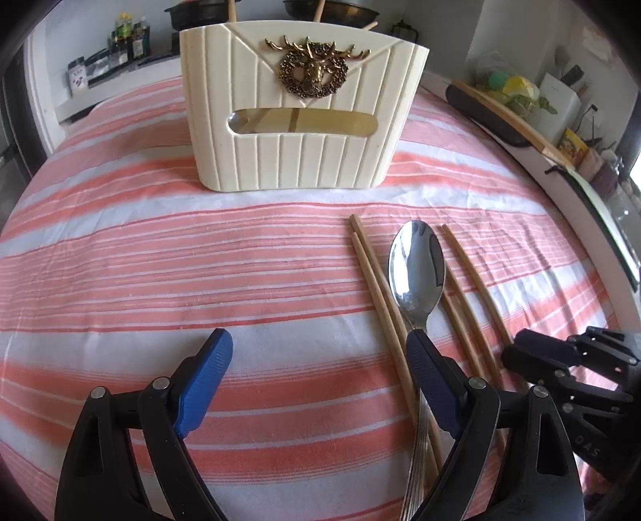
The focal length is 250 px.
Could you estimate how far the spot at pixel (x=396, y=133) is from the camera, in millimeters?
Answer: It's roughly 157 mm from the lens.
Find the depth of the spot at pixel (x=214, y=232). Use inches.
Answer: Its depth is about 5.9 in.
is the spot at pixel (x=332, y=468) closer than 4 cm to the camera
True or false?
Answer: False
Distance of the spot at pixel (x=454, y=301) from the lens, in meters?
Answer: The spot at pixel (x=454, y=301) sits about 0.147 m away.
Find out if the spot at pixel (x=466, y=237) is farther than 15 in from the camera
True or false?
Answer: False
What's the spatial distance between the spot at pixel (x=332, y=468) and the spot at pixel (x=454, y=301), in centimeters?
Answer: 12.6 cm
